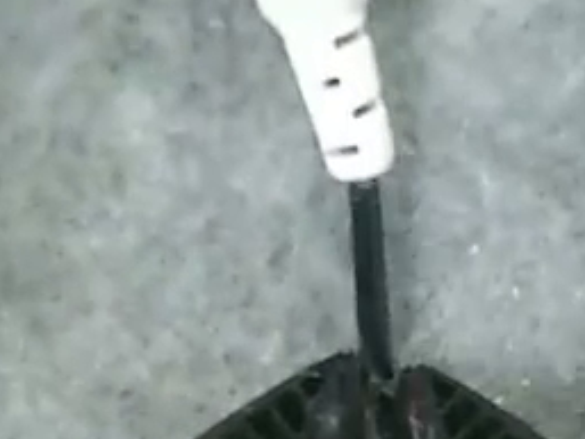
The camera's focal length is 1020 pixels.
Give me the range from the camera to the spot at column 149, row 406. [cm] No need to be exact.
Around 12 centimeters.
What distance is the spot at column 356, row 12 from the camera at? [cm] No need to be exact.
Around 10 centimeters.
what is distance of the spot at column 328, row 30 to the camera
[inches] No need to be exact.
Around 4 inches.
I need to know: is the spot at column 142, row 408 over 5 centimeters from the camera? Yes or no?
Yes.
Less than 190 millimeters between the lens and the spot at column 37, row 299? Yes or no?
Yes.
